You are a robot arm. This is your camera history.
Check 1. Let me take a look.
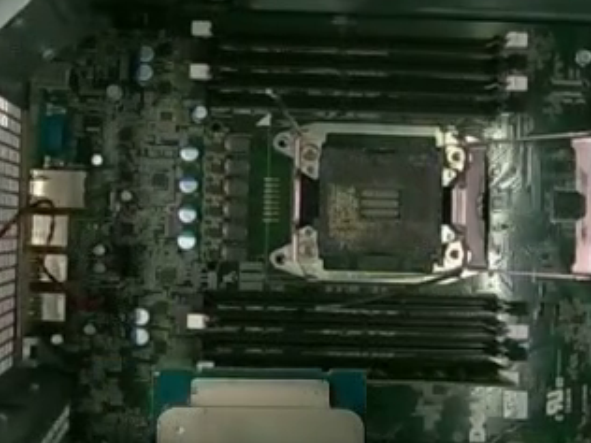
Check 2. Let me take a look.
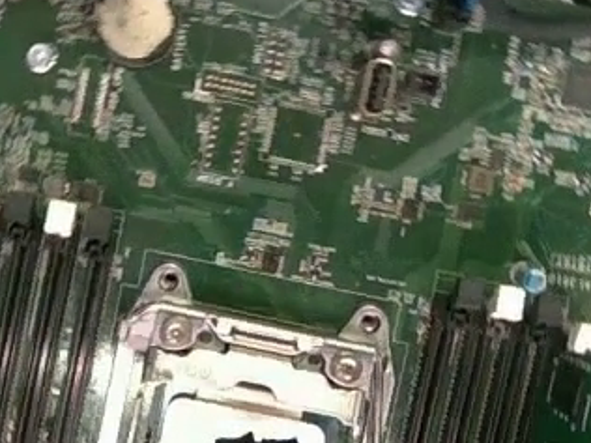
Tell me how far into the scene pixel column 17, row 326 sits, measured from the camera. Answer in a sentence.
In this image, the depth of pixel column 17, row 326 is roughly 0.197 m.
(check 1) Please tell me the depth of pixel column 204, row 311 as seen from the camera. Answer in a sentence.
The distance between the lens and pixel column 204, row 311 is 0.343 m.
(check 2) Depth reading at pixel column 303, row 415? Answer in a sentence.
The camera sees pixel column 303, row 415 at a depth of 0.202 m.
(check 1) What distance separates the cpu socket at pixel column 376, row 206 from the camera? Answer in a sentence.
The distance from the camera to the cpu socket at pixel column 376, row 206 is 0.361 m.
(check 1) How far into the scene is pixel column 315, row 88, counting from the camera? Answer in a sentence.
Measured from the camera, pixel column 315, row 88 is 0.358 m away.
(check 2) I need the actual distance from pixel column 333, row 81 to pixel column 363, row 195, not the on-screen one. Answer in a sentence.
From pixel column 333, row 81 to pixel column 363, row 195 it is 0.032 m.
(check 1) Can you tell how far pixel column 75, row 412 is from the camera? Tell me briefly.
The depth at pixel column 75, row 412 is 0.348 m.
